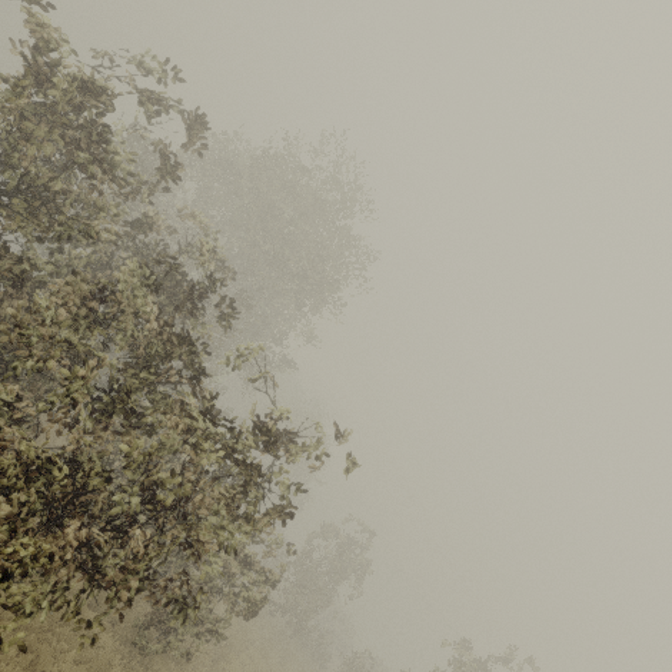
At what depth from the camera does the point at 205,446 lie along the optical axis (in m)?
5.96

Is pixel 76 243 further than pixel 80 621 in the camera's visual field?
Yes

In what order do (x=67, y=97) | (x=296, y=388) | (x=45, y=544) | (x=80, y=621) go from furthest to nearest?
(x=296, y=388) > (x=67, y=97) > (x=80, y=621) > (x=45, y=544)

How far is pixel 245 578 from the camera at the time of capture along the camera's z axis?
1047 centimetres

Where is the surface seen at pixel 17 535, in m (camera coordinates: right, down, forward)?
(-3.45, 2.17, 5.11)

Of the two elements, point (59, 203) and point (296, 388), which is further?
point (296, 388)

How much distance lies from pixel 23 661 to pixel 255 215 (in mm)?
16651

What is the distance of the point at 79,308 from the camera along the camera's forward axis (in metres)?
6.57

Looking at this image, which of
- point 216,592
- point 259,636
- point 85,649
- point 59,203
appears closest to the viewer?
point 59,203

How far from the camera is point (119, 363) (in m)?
9.77

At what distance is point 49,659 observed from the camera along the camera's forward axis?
293 inches

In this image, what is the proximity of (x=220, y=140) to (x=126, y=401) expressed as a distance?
20784 mm

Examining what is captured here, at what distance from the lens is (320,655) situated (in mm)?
27407

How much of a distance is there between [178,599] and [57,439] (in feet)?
42.8

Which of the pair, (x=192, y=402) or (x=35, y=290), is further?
(x=35, y=290)

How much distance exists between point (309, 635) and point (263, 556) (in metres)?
20.6

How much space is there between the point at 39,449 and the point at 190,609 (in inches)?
115

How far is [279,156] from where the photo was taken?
19802mm

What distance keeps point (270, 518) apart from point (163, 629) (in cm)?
685

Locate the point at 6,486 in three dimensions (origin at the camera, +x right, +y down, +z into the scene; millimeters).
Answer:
(-4204, 1929, 6017)

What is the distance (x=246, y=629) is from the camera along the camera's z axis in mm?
19315
